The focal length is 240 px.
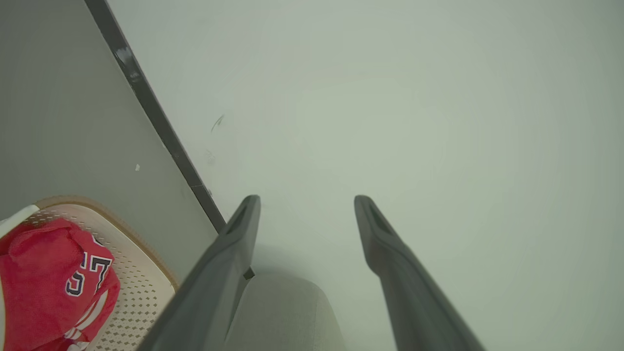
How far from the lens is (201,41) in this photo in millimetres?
494

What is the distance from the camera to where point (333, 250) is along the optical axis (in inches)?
29.41

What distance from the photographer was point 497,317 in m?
0.788

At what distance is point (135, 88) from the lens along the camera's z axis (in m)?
0.540

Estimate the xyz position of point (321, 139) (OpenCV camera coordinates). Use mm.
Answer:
(22, -67, 567)

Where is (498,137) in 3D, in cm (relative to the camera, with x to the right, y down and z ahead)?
(39.9, -6.4, 49.9)

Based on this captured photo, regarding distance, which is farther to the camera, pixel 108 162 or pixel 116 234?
pixel 108 162

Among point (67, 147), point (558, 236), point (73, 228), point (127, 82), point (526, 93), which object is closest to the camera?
point (73, 228)

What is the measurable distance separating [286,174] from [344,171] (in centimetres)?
15.1

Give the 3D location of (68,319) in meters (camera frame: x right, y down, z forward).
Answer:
(-0.317, 0.198, 0.287)

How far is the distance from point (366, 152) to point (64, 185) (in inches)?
22.93

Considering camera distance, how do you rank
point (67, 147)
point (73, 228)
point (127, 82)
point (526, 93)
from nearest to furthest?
1. point (73, 228)
2. point (67, 147)
3. point (526, 93)
4. point (127, 82)

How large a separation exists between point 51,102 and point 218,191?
0.404 m

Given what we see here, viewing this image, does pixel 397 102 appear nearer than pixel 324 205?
Yes

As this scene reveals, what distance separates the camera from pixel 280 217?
0.713m

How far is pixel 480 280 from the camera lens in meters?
0.711

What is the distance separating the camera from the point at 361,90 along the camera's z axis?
49.9cm

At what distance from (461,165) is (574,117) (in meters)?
0.228

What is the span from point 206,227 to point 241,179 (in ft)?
0.649

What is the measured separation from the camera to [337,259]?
765 millimetres

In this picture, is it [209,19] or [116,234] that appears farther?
[209,19]

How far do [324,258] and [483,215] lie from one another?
46.6 cm

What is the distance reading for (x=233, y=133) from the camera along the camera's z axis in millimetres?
594
